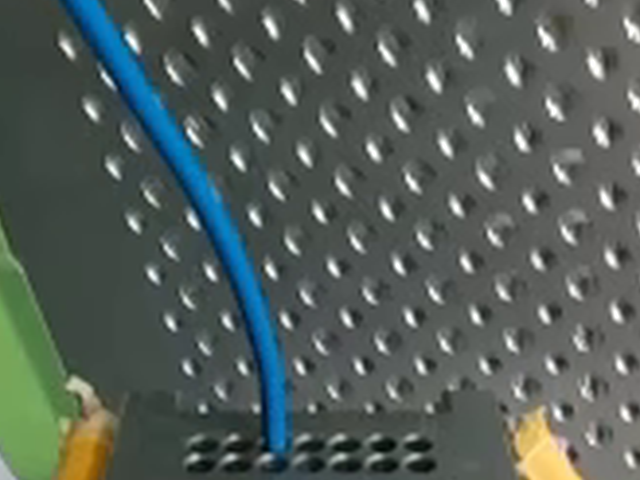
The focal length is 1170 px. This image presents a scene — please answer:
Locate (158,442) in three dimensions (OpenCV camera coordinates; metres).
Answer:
(-0.018, 0.023, 0.129)

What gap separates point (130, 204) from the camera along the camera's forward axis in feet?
1.165

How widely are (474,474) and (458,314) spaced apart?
23.0cm

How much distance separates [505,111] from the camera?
0.308m

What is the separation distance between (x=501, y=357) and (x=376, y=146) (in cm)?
7.9

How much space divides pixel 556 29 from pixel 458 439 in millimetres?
187

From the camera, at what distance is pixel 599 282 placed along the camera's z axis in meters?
0.334

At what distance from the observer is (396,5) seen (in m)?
0.298

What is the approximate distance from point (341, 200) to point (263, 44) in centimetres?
5.2

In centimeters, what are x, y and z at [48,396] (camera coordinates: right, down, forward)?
(-9.8, 5.6, 41.8)

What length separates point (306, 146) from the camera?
1.087 ft

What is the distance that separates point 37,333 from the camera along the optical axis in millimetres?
398

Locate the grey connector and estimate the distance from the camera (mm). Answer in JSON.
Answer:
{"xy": [318, 474], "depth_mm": 123}

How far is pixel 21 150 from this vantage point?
35.1 centimetres

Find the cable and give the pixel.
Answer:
(134, 91)

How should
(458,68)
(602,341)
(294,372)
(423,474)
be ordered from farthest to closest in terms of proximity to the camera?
(294,372), (602,341), (458,68), (423,474)

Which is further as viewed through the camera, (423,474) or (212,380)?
(212,380)

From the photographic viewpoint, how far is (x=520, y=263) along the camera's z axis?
1.102ft

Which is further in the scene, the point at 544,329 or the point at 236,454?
the point at 544,329
